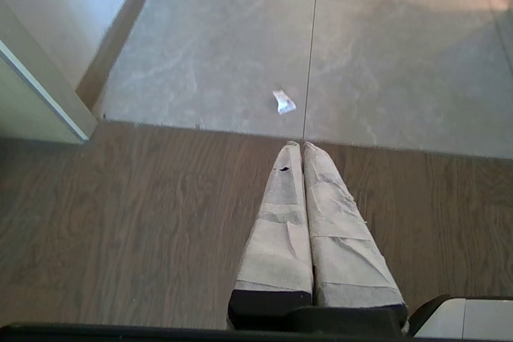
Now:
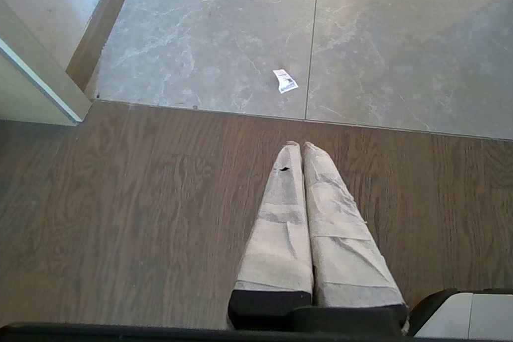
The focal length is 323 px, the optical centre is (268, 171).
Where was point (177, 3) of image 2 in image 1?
[181, 30]
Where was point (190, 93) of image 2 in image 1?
[192, 113]
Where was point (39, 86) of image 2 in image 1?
[50, 105]
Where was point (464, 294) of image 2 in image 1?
[457, 299]
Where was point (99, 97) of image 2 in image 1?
[106, 116]
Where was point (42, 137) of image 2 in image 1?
[49, 154]
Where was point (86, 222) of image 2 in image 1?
[89, 236]
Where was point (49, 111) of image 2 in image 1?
[57, 129]
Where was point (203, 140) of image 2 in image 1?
[205, 158]
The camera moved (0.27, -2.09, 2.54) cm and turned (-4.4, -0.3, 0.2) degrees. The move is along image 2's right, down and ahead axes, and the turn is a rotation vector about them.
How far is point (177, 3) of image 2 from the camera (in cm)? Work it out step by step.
Match in image 1: (181, 30)
Lens distortion: small
Without the rotation = (181, 30) rotated by (4.4, 0.3, -0.2) degrees = (179, 0)
Disparity in y = 0 - 3 = -3 px, too small to triangulate
Depth ≈ 104.2 cm
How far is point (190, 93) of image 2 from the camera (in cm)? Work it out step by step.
Match in image 1: (192, 113)
Lens distortion: small
Without the rotation = (192, 113) rotated by (4.4, 0.3, -0.2) degrees = (192, 87)
Disparity in y = 87 - 93 = -6 px, too small to triangulate
Depth ≈ 88.4 cm
